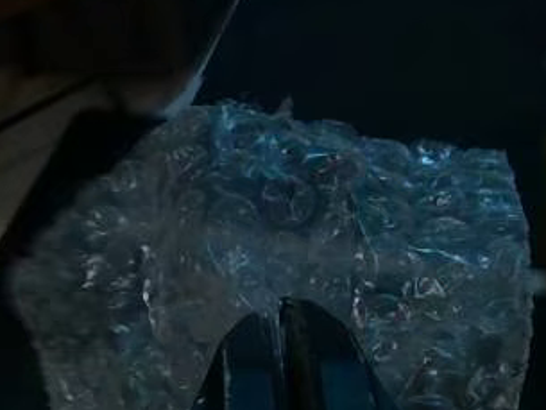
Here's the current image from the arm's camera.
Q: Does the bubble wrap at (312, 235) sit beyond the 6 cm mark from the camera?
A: yes
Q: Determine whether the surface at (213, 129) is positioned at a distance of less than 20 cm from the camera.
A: yes
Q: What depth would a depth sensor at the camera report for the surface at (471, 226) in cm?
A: about 13.7 cm
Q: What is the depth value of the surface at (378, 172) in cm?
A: about 14.3 cm
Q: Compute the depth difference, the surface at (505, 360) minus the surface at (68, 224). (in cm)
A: about -2.0 cm
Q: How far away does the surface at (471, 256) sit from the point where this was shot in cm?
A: about 13.1 cm
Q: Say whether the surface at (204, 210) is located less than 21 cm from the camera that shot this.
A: yes
